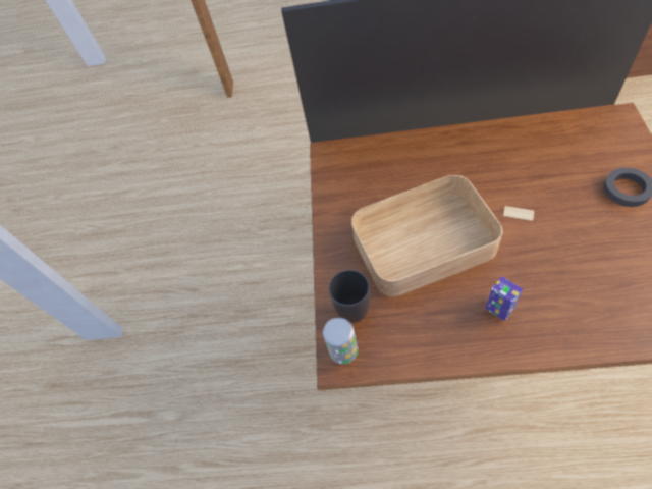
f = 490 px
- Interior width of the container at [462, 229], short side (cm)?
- about 23 cm
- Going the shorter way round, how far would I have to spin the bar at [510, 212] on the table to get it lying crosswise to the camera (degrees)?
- about 18 degrees
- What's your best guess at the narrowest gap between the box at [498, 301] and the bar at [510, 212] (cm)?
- about 24 cm
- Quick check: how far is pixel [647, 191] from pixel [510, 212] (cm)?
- about 34 cm
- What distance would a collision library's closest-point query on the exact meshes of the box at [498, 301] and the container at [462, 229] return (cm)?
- about 9 cm
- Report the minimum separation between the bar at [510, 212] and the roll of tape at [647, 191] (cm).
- about 19 cm
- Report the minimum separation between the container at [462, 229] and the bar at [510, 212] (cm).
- about 6 cm
